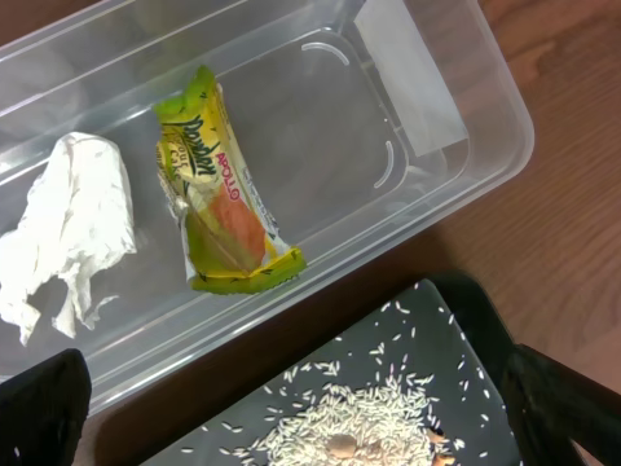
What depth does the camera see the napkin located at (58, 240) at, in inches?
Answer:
That's 8.3 in.
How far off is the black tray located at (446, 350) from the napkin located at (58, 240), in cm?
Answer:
roughly 24.0 cm
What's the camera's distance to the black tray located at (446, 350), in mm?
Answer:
Maybe 276 mm.
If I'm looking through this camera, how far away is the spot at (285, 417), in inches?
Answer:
Estimated at 10.2 in.
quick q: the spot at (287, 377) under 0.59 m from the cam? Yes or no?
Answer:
Yes.
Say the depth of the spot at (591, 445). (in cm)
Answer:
7.2 cm from the camera.
